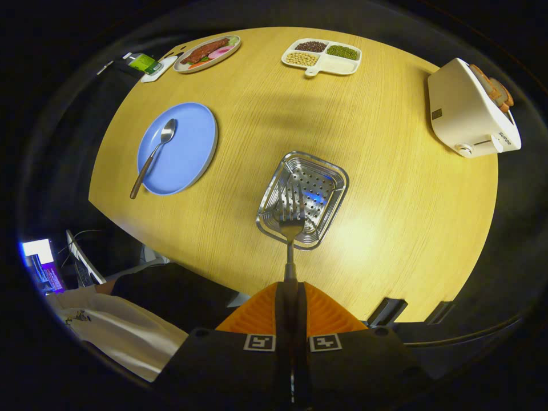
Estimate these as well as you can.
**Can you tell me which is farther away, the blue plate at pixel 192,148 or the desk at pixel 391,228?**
the blue plate

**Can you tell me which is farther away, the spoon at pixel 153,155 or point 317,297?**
the spoon at pixel 153,155

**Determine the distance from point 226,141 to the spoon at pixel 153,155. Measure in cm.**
17.0 centimeters

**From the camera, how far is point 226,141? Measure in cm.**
31.0 centimeters

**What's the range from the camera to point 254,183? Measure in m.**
0.298 meters

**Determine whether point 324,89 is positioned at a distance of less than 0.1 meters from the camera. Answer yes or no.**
no

